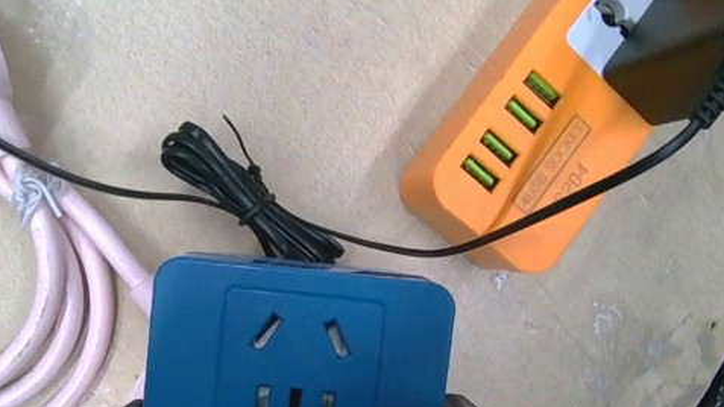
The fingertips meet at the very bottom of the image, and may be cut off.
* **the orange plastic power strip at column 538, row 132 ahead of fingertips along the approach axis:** 84 millimeters
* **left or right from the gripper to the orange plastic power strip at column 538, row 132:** right
